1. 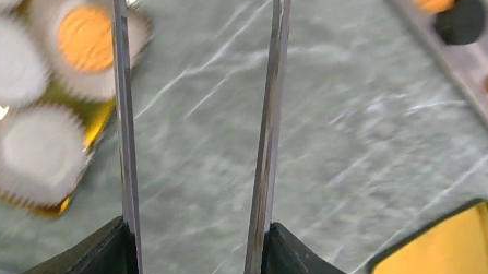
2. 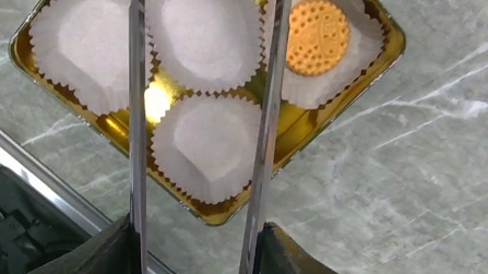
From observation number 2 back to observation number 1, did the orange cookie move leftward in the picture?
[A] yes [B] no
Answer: A
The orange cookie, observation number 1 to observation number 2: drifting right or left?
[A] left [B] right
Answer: B
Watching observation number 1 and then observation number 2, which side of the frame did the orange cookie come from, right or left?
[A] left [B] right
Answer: A
